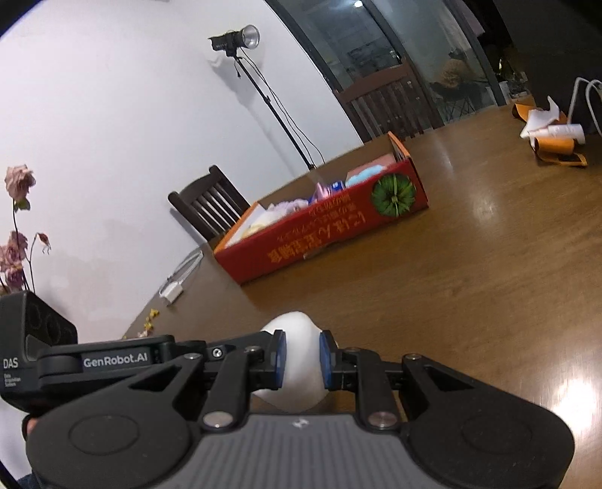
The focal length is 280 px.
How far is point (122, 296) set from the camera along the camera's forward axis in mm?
739

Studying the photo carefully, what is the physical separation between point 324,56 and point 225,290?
1933 millimetres

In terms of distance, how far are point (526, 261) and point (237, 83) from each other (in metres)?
2.12

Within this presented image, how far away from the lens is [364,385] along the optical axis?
7.3 cm

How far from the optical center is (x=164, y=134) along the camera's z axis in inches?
41.90

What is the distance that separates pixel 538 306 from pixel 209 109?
1.76 meters

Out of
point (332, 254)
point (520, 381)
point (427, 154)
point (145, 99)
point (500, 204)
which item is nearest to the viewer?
point (520, 381)

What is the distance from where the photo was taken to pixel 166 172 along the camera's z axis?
102.8cm

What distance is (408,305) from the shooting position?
0.22 meters

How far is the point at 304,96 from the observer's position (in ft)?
5.49

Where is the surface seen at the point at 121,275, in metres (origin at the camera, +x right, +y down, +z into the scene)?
(-0.571, 0.009, 0.757)

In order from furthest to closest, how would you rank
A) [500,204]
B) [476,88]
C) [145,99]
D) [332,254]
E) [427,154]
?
[476,88], [145,99], [427,154], [332,254], [500,204]

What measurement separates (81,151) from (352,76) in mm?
1770

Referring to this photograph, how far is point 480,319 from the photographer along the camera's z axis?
16.9cm

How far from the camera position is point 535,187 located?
22.2 centimetres

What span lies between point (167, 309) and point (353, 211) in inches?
19.58

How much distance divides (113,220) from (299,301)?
31.25 inches

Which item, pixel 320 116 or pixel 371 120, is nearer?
pixel 371 120

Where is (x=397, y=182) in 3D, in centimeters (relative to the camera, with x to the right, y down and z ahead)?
(11.5, -10.7, 31.0)

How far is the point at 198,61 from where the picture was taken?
56.11 inches

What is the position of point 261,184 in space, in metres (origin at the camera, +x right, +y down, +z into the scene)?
(-0.247, -0.539, 1.656)

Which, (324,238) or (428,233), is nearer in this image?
(428,233)

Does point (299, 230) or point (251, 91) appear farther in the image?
point (251, 91)
